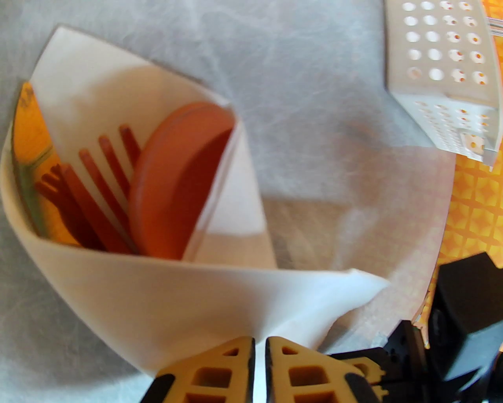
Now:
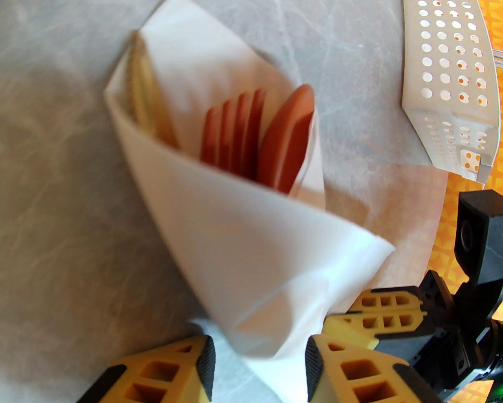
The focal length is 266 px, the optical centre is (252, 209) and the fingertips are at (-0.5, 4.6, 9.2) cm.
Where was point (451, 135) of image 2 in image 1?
[448, 119]
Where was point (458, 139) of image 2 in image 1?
[457, 122]
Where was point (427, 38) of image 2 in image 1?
[411, 10]
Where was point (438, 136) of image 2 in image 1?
[434, 119]
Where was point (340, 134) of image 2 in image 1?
[300, 140]
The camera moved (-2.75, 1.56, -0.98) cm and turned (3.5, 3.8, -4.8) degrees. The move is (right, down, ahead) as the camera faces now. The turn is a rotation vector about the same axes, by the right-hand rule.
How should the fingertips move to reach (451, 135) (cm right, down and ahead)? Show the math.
In image 1: (448, 119)
Lens distortion: too large to triangulate
Depth by eye ≈ 16.0 cm
Right of the camera ≈ 16.2 cm
Down from the camera ≈ -6.0 cm
From the fingertips = (right, down, depth) - fingertips = (16.2, -6.0, 16.0) - (-0.5, 4.6, 9.2) = (16.7, -10.6, 6.8) cm
Is that point where the fingertips would close? no
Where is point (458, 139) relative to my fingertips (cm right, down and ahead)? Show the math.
In image 1: (457, 122)
Lens distortion: too large to triangulate
Depth by eye ≈ 15.7 cm
Right of the camera ≈ 16.8 cm
Down from the camera ≈ -5.8 cm
From the fingertips = (right, down, depth) - fingertips = (16.8, -5.8, 15.7) - (-0.5, 4.6, 9.2) = (17.3, -10.4, 6.5) cm
Is that point where the fingertips would close? no
